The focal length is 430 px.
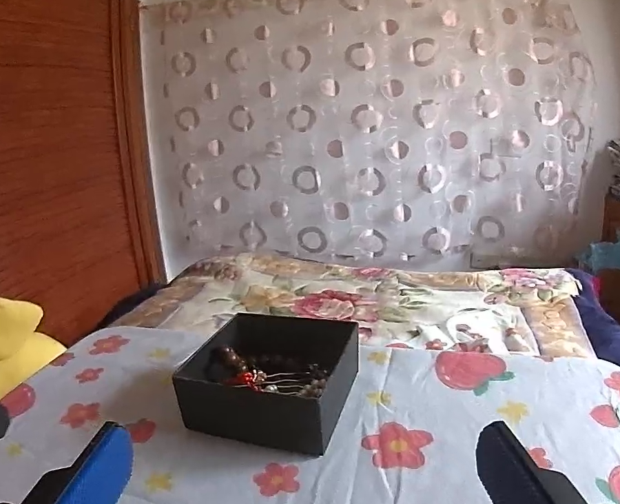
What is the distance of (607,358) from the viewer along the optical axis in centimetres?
84.4

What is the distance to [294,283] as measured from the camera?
1416mm

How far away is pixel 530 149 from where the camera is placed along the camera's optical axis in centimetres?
188.3

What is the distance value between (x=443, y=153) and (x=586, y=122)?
802 mm

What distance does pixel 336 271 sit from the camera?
152.9 cm

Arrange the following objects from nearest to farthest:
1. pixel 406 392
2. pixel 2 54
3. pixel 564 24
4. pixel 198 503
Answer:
pixel 198 503 → pixel 406 392 → pixel 2 54 → pixel 564 24

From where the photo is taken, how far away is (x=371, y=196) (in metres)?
2.165

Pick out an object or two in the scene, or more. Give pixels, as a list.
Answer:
- jewelry (269, 376)

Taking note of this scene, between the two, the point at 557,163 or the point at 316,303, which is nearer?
the point at 316,303

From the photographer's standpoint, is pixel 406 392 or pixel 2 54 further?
pixel 2 54

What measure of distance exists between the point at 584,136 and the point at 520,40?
57.9cm

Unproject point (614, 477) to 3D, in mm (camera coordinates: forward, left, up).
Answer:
(228, -237, -162)

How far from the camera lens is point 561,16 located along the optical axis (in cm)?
165.3

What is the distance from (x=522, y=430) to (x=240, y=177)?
213.2 cm

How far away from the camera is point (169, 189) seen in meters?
2.380

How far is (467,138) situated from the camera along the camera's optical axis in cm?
197.1

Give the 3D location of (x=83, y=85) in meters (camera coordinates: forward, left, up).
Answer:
(1.102, 0.683, 0.535)

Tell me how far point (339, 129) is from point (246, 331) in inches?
71.91
